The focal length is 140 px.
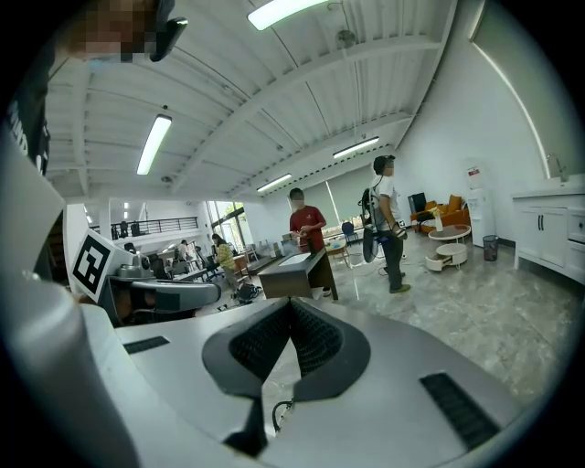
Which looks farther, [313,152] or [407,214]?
[407,214]

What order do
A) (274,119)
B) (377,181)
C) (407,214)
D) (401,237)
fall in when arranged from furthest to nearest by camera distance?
(407,214) → (274,119) → (377,181) → (401,237)

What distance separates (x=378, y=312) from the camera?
115.8 cm

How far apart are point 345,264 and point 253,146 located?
3.12m

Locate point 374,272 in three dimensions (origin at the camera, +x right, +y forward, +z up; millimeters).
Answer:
(1334, 2025, -656)

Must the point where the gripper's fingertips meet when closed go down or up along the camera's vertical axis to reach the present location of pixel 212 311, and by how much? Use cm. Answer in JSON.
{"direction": "down", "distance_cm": 143.0}

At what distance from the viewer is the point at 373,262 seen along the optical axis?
7.977 feet

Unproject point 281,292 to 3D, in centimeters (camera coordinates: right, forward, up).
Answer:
(-9.5, 111.8, -50.3)

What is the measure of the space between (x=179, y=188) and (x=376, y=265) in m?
4.67

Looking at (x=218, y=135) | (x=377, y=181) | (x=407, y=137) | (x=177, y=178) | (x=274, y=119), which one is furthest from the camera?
(x=407, y=137)

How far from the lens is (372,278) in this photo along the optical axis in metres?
1.89

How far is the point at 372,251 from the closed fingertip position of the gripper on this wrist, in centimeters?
174.6

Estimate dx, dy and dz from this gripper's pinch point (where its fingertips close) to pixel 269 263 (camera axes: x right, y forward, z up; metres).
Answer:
(-0.815, 4.729, -1.055)

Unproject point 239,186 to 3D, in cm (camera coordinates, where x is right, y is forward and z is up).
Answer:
(-161.4, 402.4, 141.1)

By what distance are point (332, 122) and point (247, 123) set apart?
1.64 m

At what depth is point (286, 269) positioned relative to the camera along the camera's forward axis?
1.13 metres

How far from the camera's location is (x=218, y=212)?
5.15 metres

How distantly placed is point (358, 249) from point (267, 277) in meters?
3.22

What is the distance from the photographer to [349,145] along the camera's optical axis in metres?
3.32

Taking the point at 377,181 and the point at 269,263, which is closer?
the point at 377,181

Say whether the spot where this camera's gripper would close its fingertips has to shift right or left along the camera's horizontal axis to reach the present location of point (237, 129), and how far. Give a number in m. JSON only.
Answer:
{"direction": "left", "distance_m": 0.891}

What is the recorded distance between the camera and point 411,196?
3170 millimetres

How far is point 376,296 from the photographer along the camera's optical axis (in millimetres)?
1432

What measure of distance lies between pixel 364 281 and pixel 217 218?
5.40 metres

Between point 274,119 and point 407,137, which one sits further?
point 407,137

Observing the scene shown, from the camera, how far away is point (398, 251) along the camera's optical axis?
4.231ft

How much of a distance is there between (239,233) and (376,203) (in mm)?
4843
